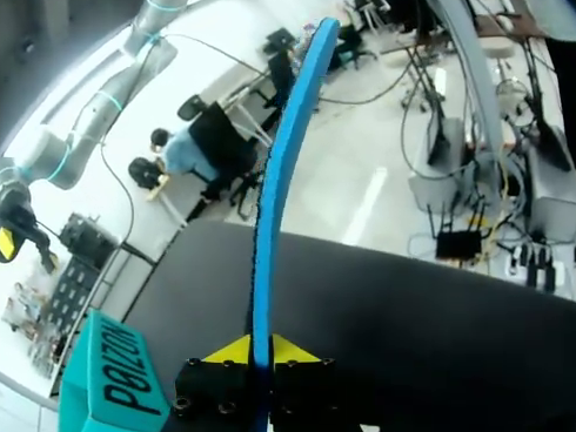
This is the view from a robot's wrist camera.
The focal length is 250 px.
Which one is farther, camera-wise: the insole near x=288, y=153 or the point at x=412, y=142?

point at x=412, y=142

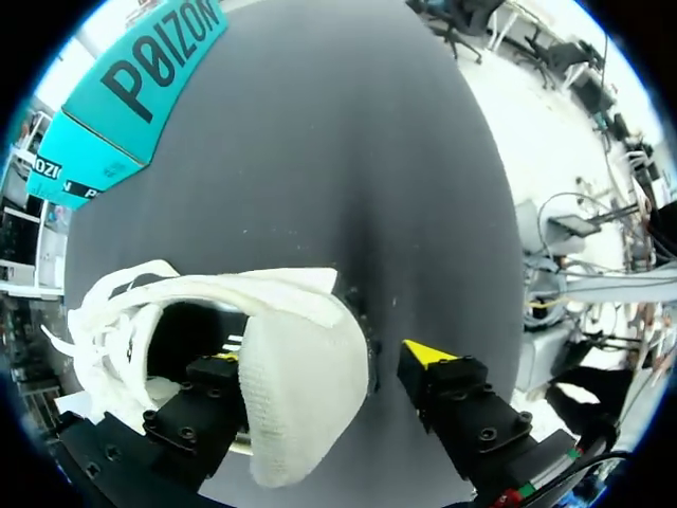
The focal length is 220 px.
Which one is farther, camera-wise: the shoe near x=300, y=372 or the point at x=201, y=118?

point at x=201, y=118

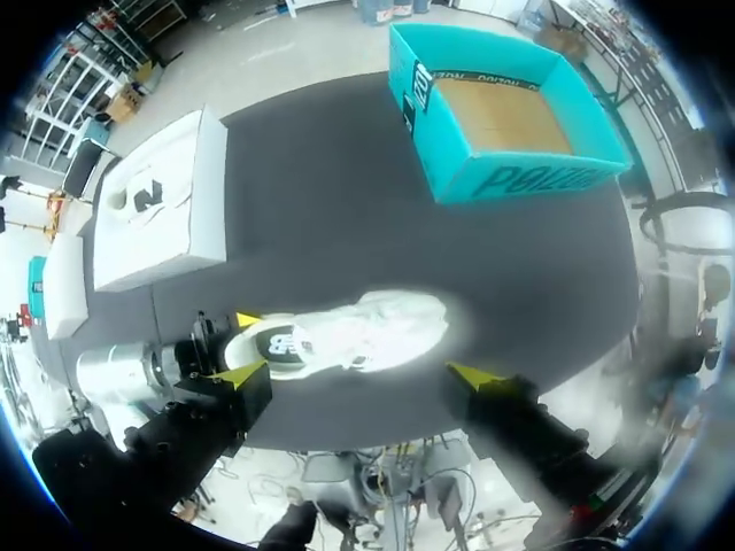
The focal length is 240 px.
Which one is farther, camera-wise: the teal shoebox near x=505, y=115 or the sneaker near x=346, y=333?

teal shoebox

